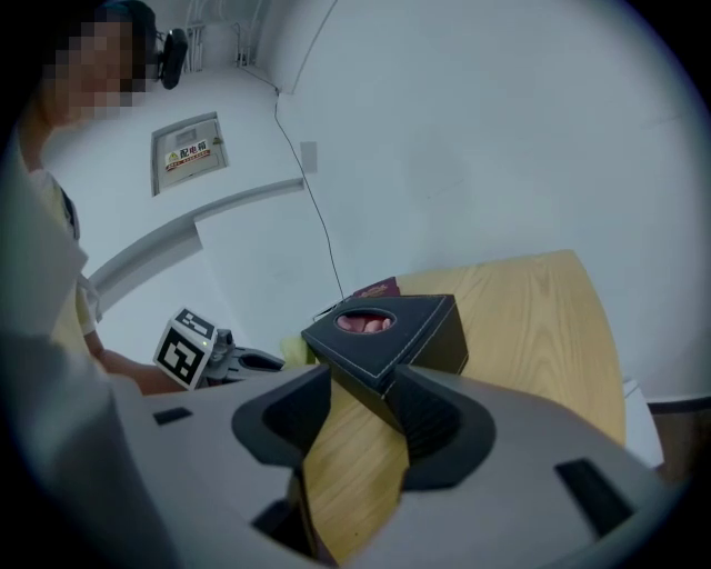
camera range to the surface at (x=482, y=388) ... 61 millimeters.
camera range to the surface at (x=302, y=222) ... 944 millimeters.
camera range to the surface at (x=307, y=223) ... 958 millimeters.
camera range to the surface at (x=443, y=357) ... 148 millimeters.
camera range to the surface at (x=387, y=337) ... 153 millimeters.
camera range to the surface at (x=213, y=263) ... 687 millimeters.
